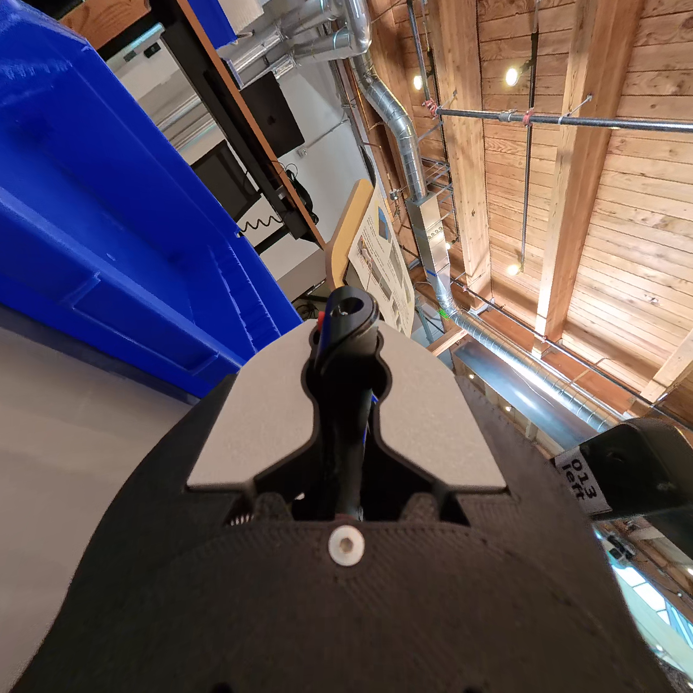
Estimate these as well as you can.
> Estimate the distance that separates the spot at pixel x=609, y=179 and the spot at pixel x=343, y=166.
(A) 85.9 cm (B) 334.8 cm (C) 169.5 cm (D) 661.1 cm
B
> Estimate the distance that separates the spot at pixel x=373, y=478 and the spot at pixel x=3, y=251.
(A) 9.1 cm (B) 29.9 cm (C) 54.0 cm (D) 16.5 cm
D
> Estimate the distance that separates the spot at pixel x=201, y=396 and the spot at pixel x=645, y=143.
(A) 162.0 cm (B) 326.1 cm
B
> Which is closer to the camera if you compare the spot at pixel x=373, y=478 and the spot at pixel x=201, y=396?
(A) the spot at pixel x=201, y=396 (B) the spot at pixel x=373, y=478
B
